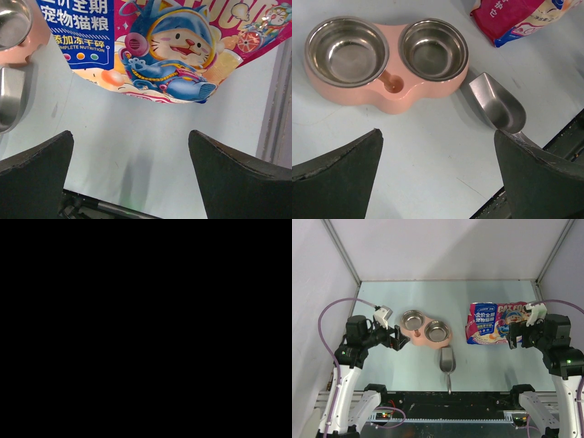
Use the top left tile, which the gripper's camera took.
depth from camera for the metal scoop at (x=1, y=103)
(Unit: meters) Round it.
0.42 m

Gripper needs to go left or right to reach the metal scoop at (x=1, y=103)?
left

